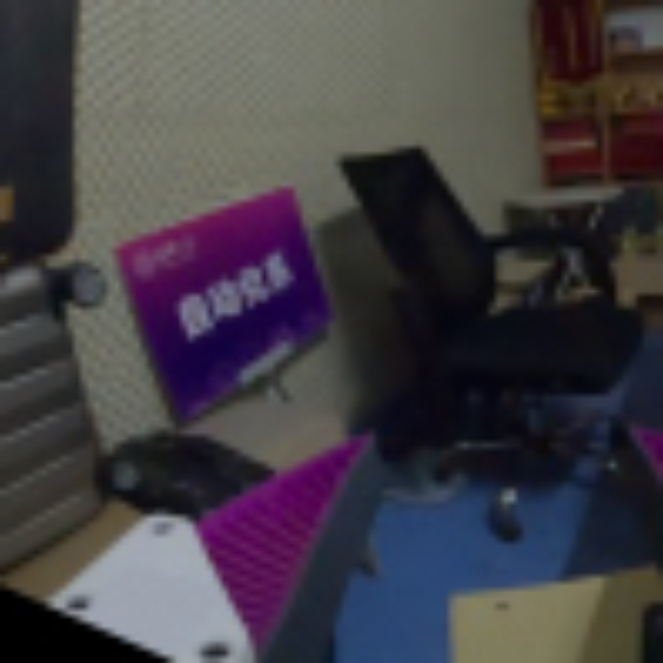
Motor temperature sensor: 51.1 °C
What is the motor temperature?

The motor temperature is 51.1 °C.

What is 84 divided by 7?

84 divided by 7 is 12.

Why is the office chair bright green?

It's black, not green.

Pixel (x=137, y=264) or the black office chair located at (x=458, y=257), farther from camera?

The black office chair located at (x=458, y=257)

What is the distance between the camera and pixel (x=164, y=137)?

~1.21 meters

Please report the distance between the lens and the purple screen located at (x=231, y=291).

~1.38 meters

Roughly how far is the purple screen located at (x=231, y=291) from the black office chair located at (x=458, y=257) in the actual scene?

~0.65 meters

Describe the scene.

This is a slightly blurry indoor view of a room with a black office chair on a blue floor. A purple and pink panel with white characters leans near a patterned wall, next to a ribbed grey suitcase. Shelves with red items are in the background, and part of a white plate and a magenta ribbed surface are in the foreground.

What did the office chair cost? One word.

Unknown

